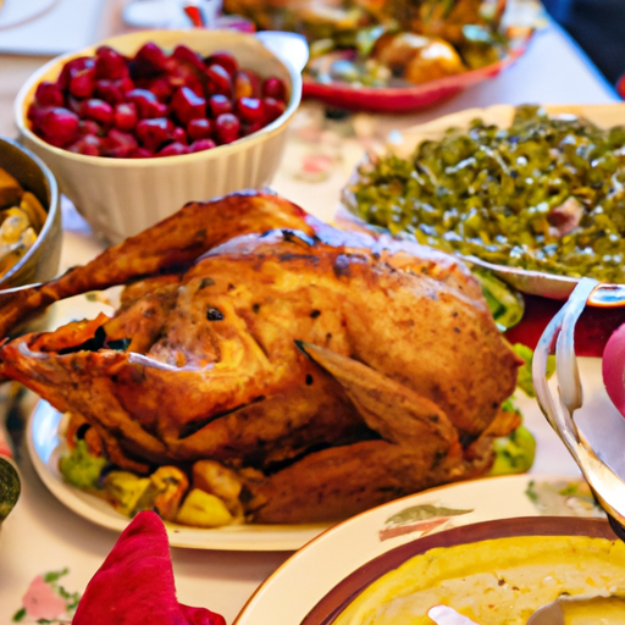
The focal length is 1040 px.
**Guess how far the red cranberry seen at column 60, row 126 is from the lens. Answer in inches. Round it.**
In this image, the depth of the red cranberry seen at column 60, row 126 is roughly 33 in.

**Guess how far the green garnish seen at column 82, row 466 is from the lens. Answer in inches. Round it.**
In this image, the depth of the green garnish seen at column 82, row 466 is roughly 27 in.

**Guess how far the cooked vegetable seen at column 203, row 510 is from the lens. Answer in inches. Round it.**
In this image, the depth of the cooked vegetable seen at column 203, row 510 is roughly 26 in.

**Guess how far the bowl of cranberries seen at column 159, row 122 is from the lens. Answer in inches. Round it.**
In this image, the depth of the bowl of cranberries seen at column 159, row 122 is roughly 33 in.

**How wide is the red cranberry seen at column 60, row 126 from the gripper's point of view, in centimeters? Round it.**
The true width of the red cranberry seen at column 60, row 126 is 3 cm.

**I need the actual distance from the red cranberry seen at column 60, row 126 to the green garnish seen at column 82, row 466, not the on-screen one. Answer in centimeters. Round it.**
Between the red cranberry seen at column 60, row 126 and the green garnish seen at column 82, row 466, the distance is 29 cm.

